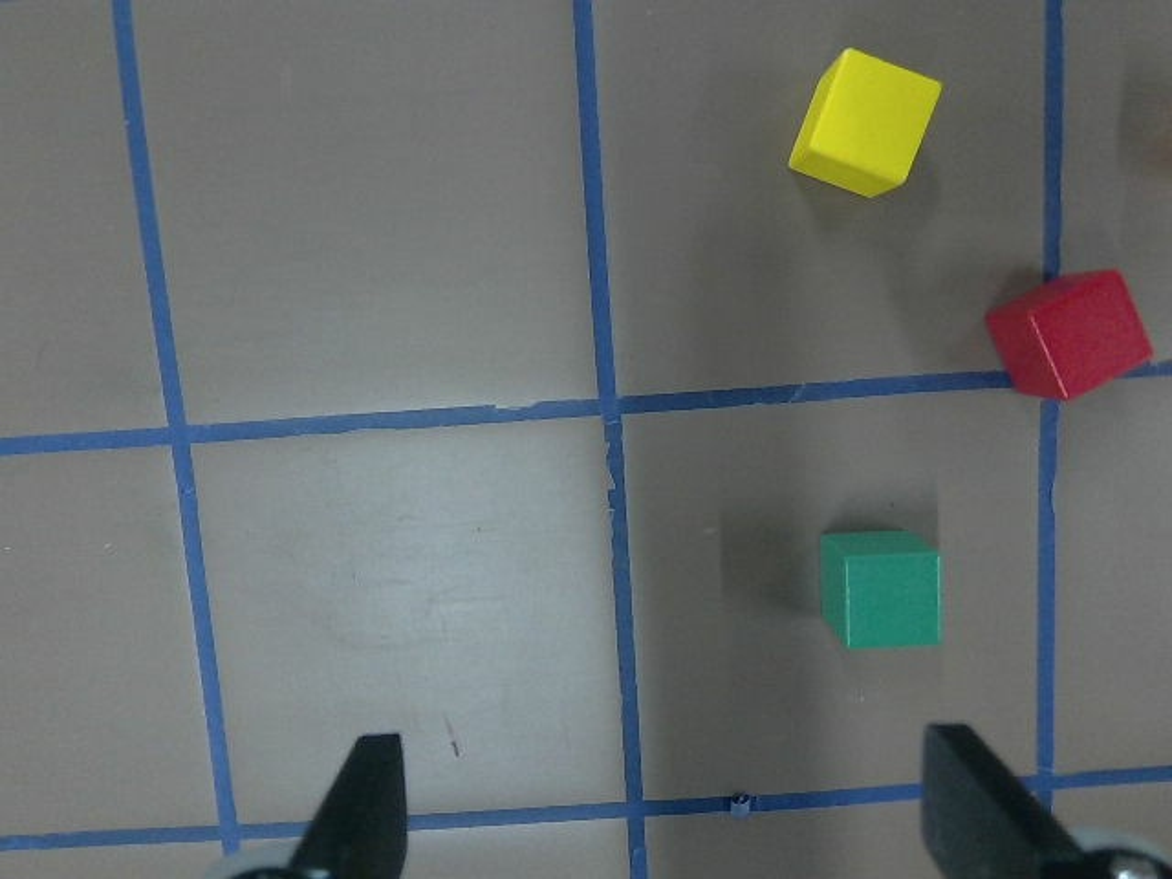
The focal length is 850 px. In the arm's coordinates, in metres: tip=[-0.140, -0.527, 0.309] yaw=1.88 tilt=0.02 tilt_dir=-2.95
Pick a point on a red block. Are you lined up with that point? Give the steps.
Red block: at (1068, 337)
Spot straight below the gripper: (616, 494)
Offset right in the picture ≈ 0.220 m
Offset up in the picture ≈ 0.081 m
Picture right, in the arm's axes = (cos(yaw), sin(yaw)) = (cos(1.88), sin(1.88)) = (-0.304, 0.953)
Picture up, in the arm's axes = (-sin(yaw), cos(yaw)) = (-0.953, -0.304)
Move = offset right × picture right + offset up × picture up = 0.220 × (-0.304, 0.953) + 0.081 × (-0.953, -0.304) = (-0.144, 0.185) m
Target = tip + move = (-0.140, -0.527) + (-0.144, 0.185) = (-0.284, -0.342) m
Distance to move = √((-0.144)² + 0.185²) = 0.234 m
Lined up (within 0.02 m)? 0.234 ≥ 0.02, so no
